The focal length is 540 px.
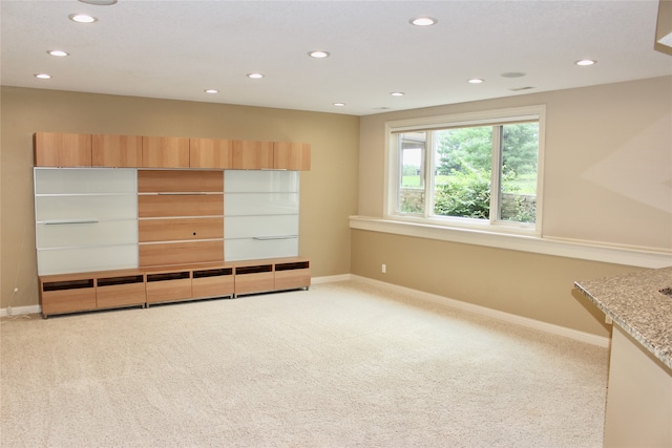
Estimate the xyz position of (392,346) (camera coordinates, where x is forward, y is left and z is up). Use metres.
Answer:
(4.79, -0.50, -1.10)

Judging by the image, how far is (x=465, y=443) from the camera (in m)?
3.10

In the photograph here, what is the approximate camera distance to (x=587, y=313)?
4984 mm

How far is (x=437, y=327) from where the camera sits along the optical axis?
540 centimetres

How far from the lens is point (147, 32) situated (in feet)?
10.9

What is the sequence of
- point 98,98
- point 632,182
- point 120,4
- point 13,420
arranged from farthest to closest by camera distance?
point 98,98 → point 632,182 → point 13,420 → point 120,4

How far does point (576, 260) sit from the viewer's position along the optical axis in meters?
5.05

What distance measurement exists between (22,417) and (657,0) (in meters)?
4.24

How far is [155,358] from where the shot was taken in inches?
174

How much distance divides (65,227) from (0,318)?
44.0 inches

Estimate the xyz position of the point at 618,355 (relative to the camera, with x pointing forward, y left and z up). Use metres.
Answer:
(2.44, -1.29, -0.60)

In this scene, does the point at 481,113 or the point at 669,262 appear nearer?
the point at 669,262

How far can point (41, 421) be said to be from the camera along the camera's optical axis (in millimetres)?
3289

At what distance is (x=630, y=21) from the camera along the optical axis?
296 cm

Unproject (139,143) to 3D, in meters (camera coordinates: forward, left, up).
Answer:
(5.86, 2.15, 0.88)

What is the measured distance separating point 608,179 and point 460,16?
9.07ft

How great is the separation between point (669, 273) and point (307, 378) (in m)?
2.50

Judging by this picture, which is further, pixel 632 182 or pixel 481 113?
pixel 481 113

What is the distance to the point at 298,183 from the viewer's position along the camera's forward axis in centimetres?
723

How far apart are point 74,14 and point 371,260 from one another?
523 centimetres

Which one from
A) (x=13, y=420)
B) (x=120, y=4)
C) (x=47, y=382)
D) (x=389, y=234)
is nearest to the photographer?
(x=120, y=4)

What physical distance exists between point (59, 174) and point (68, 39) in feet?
8.51
